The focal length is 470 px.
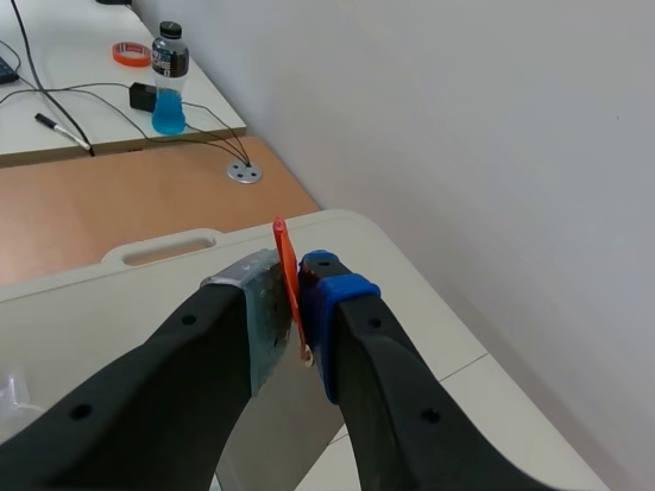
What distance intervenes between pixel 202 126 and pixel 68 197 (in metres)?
0.332

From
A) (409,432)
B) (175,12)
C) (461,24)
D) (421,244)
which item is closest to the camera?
(409,432)

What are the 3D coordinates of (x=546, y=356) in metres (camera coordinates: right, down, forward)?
(0.298, 0.151, 0.619)

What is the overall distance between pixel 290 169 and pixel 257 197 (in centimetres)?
12.9

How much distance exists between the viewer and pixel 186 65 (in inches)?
35.70

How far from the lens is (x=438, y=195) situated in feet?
2.324

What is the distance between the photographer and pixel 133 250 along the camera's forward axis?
1.673ft

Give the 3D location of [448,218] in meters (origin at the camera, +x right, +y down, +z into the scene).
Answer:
(0.184, -0.041, 0.701)

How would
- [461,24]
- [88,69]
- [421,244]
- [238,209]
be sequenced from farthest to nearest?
1. [88,69]
2. [238,209]
3. [421,244]
4. [461,24]

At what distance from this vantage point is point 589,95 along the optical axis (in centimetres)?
50.3

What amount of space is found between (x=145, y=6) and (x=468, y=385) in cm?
146.9

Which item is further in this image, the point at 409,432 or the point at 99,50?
the point at 99,50

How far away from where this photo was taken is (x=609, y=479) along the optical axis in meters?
0.583

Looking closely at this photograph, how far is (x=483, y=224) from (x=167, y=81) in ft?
2.178

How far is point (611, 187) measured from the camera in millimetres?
506

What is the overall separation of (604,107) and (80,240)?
75.8 cm

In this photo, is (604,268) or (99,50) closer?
(604,268)

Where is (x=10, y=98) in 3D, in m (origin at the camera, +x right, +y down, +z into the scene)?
(-0.626, -0.291, 0.932)

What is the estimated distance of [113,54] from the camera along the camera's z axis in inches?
44.52

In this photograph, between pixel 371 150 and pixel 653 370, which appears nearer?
pixel 653 370

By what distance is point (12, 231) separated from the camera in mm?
733

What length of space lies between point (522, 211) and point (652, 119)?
0.586 feet

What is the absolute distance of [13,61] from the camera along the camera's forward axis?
1014 millimetres
